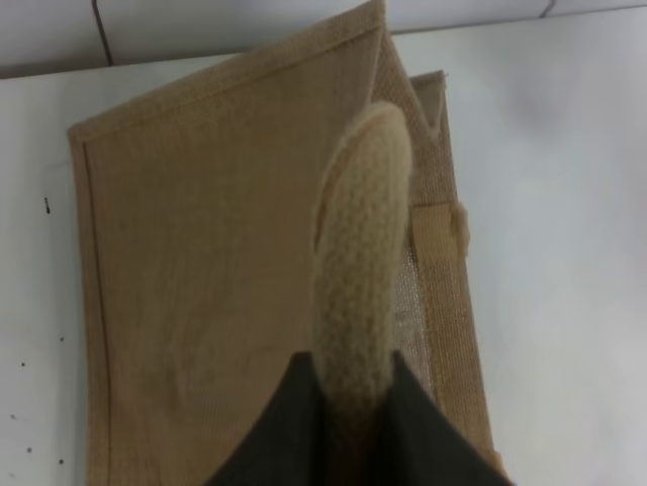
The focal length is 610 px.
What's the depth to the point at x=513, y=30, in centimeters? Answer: Looks like 53.4 centimeters.
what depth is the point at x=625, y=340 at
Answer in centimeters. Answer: Somewhere near 49.3 centimeters.
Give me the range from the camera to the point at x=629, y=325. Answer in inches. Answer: It's 19.5 inches away.
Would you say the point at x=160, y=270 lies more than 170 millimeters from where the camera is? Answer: Yes
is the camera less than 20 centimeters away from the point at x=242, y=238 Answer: No
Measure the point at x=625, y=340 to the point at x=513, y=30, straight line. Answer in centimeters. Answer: 27.5 centimeters
